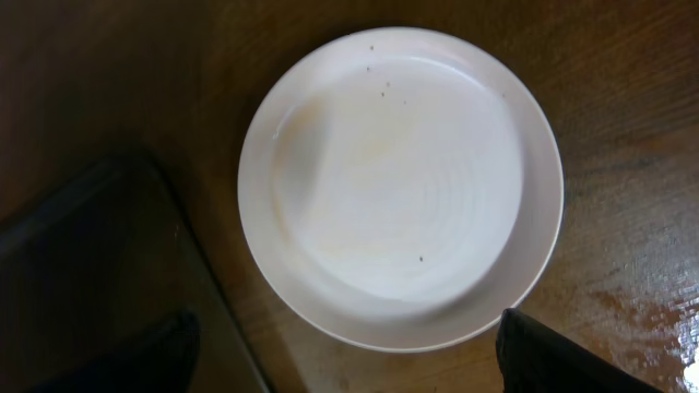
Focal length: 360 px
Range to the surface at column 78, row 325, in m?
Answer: Looks like 0.337 m.
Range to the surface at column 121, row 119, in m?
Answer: Looks like 0.294 m.
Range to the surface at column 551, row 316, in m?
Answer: Looks like 0.216 m.
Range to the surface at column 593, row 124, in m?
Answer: Looks like 0.199 m.
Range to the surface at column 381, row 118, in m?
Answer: Looks like 0.226 m.
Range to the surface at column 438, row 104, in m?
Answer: Looks like 0.216 m.
